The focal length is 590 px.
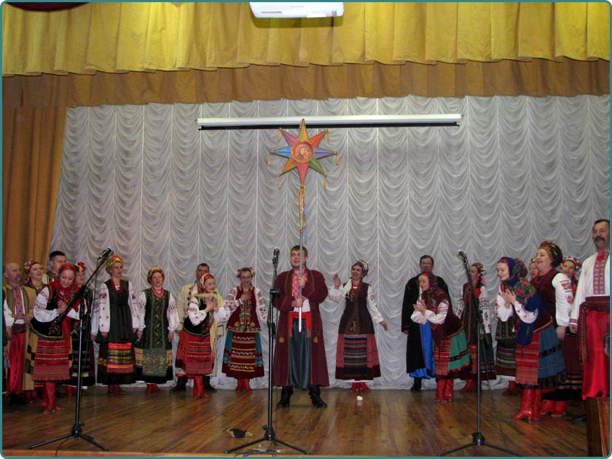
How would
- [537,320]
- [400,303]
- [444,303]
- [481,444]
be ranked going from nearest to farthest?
[481,444], [537,320], [444,303], [400,303]

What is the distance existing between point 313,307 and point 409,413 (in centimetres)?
131

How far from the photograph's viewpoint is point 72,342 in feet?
20.5

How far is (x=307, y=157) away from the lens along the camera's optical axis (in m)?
6.77

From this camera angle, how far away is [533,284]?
16.3 ft

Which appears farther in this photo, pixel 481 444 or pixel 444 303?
pixel 444 303

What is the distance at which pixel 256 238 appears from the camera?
24.1ft

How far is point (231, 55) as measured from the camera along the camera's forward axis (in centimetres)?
639

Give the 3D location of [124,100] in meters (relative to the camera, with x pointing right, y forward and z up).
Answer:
(-2.28, 7.39, 1.61)

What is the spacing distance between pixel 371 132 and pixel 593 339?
416cm

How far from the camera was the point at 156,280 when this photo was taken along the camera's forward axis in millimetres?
6371

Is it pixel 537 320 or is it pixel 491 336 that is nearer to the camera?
pixel 537 320

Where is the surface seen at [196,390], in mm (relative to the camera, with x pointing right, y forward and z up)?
(-1170, 6285, -1721)

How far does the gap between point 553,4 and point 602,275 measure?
3.42 meters

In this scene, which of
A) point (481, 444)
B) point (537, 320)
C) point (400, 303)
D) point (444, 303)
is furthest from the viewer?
point (400, 303)

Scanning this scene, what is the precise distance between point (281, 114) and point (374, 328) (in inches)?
115

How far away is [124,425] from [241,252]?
3.04m

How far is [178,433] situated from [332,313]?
10.2 ft

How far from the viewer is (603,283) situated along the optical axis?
3908 mm

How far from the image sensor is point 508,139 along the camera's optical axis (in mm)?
7238

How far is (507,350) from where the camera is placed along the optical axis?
5.65 meters

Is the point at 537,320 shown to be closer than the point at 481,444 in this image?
No

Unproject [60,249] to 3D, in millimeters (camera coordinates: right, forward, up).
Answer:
(-3176, 7633, -260)
